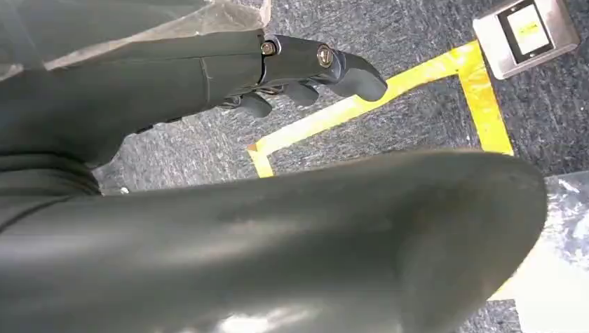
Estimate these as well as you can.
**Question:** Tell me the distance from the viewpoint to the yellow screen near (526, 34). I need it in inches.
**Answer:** 19.1in

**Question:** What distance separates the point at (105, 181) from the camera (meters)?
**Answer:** 1.089m

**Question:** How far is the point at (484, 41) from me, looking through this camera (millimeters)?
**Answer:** 513mm

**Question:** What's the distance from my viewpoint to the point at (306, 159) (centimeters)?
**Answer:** 71.9cm

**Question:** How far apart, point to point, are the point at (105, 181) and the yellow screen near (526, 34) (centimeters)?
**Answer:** 125.6cm

